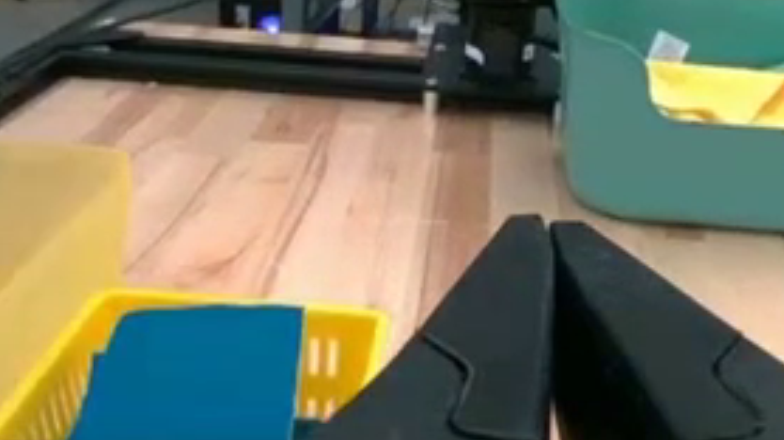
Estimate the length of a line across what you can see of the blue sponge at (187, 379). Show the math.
True size ≈ 6.3 cm
Endpoints: (91, 379), (297, 379)
Size in pixels = 297 - 91 = 206 px
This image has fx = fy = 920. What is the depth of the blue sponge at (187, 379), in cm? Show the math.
Depth = focal length * true size / size in pixels = 920 * 6.3 / 206 = 28.1 cm
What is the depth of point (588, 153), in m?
0.573
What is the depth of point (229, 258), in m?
0.504
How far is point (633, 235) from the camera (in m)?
0.563
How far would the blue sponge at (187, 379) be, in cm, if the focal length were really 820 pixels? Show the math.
Depth = focal length * true size / size in pixels = 820 * 6.3 / 206 = 25.1 cm
